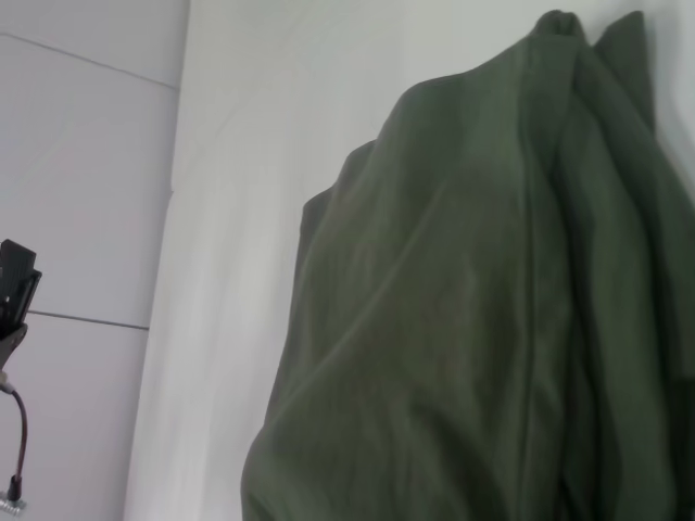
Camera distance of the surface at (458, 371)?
24.0 centimetres
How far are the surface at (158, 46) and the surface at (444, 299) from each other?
96.6 centimetres
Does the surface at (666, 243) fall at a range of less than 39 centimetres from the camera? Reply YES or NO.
YES
